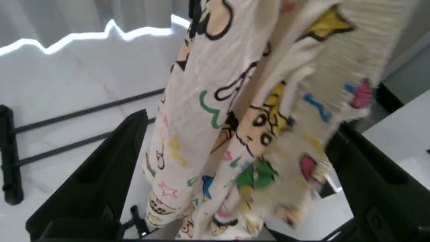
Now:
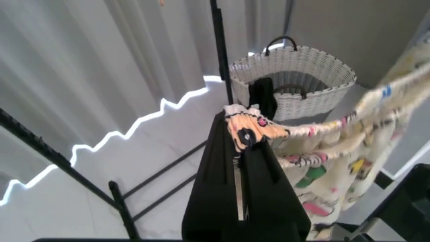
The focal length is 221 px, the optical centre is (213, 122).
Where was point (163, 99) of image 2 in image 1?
[112, 21]
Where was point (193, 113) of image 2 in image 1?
[146, 55]
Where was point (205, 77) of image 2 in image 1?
[173, 17]
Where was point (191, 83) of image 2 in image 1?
[153, 17]
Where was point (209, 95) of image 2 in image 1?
[172, 39]
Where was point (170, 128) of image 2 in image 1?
[112, 63]
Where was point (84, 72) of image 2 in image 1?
out of view
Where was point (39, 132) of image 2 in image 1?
out of view
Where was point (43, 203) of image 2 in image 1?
out of view
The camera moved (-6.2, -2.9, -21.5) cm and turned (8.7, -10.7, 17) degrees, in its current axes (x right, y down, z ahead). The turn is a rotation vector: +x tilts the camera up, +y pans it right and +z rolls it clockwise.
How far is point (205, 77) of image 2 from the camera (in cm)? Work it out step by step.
Match in image 1: (173, 17)
Lens distortion: small
Corrected for the turn = (173, 17) rotated by (-8.7, 10.7, -17) degrees = (193, 66)
Shift in x = 193 - 205 = -12 px
Pixels from centre = 193 - 213 = -20 px
Depth = (focal length * move right - pixels from centre * move ahead) / shift = (221 * (-6.2) - (-20) * (-21.5)) / (-12) = (-1370.2 - 430) / (-12) = -1800.2 / (-12) = 150.0 cm
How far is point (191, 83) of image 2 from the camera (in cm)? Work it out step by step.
Match in image 1: (153, 17)
Lens distortion: small
Corrected for the turn = (153, 17) rotated by (-8.7, 10.7, -17) degrees = (176, 73)
Shift in x = 176 - 191 = -15 px
Pixels from centre = 176 - 213 = -37 px
Depth = (focal length * move right - pixels from centre * move ahead) / shift = (221 * (-6.2) - (-37) * (-21.5)) / (-15) = (-1370.2 - 795.5) / (-15) = -2165.7 / (-15) = 144.4 cm
